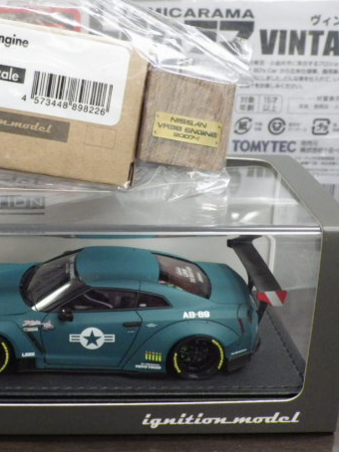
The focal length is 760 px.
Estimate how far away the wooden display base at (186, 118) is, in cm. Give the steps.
Opposite edges: (192, 77), (180, 167)
Real size: about 3.0 cm
Size in pixels = sqrt((192 - 180)^2 + (167 - 77)^2) = 91 px
Depth = focal length * real size / size in pixels = 760 * 3.0 / 91 = 25.1 cm
